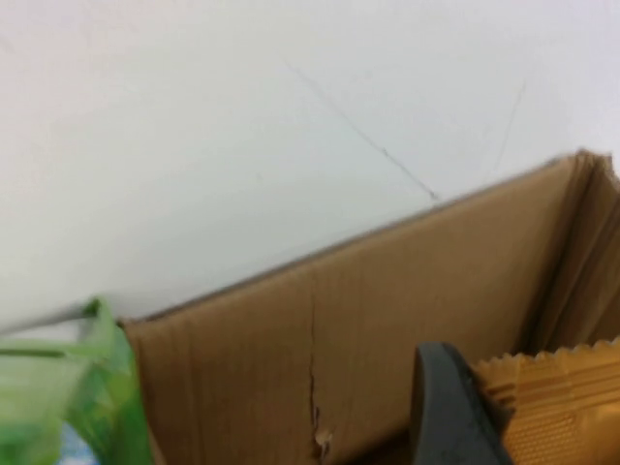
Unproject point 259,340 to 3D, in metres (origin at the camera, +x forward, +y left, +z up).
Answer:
(0.238, 0.019, -0.041)

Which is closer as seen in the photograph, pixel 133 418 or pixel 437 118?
pixel 133 418

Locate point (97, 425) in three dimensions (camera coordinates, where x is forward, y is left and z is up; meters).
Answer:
(0.132, 0.047, -0.041)

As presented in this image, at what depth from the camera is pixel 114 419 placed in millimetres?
140

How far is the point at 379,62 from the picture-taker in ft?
0.677

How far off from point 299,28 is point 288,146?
0.040 metres

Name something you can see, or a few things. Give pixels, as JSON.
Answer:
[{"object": "orange snack packet", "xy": [552, 403]}]

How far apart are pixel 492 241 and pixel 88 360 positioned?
0.211 metres

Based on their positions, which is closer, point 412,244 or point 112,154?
point 112,154

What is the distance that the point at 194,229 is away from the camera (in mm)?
202

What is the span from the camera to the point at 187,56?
0.557ft

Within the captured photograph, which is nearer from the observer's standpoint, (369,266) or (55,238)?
(55,238)

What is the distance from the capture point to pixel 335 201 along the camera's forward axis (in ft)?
0.753

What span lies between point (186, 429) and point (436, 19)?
0.188m

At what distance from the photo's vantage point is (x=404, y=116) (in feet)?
0.741

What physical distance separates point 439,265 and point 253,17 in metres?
0.153

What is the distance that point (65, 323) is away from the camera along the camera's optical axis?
0.192 metres

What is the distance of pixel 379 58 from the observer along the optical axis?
0.675ft
